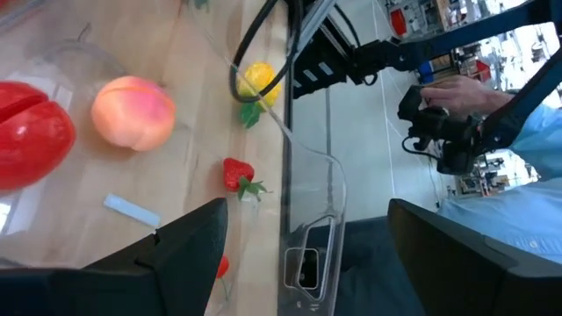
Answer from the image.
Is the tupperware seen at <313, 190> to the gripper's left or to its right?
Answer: right
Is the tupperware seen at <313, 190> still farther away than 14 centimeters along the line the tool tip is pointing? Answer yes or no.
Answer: yes
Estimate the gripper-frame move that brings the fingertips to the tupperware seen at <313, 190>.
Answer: 3.4 centimeters to the right / 13.5 centimeters down / 29.7 centimeters forward
